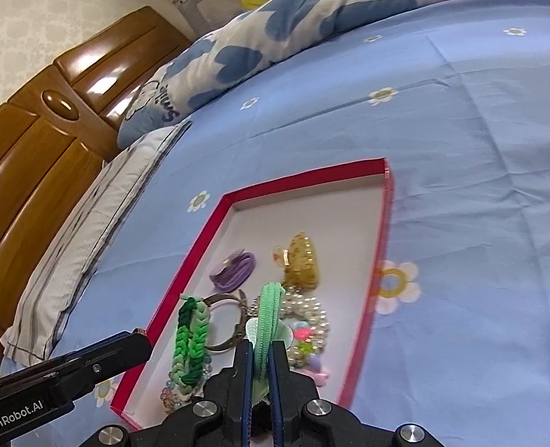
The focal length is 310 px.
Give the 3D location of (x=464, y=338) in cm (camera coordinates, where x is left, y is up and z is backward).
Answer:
(-11.8, -6.4, -15.1)

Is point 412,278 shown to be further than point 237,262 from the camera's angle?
No

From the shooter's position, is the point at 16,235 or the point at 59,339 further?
the point at 16,235

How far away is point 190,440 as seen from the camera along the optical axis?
0.06 metres

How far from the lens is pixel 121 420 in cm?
23.5

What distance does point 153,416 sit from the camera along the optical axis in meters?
0.22

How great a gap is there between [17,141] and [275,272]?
1082 millimetres

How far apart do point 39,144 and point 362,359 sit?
117.6cm

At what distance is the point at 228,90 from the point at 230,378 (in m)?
0.91

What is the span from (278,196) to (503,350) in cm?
27.7

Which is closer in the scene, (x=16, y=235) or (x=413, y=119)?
(x=413, y=119)

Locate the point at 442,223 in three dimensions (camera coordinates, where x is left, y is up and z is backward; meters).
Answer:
(-0.133, 0.005, -0.218)

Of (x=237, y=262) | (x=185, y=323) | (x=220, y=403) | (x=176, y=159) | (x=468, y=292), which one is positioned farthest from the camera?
(x=176, y=159)

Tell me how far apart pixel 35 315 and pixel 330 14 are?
39.01 inches

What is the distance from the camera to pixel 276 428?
70 mm

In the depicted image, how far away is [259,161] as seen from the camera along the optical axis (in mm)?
449

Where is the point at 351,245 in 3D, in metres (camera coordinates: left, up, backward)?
(-0.064, -0.018, -0.253)

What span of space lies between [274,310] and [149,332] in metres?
0.21

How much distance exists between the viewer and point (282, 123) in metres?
0.50

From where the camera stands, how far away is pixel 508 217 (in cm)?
18.5

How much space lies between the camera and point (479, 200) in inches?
8.28

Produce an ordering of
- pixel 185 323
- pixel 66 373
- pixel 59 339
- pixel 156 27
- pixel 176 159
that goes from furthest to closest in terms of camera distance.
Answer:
pixel 156 27 > pixel 176 159 > pixel 59 339 > pixel 185 323 > pixel 66 373

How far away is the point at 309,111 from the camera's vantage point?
0.47 meters
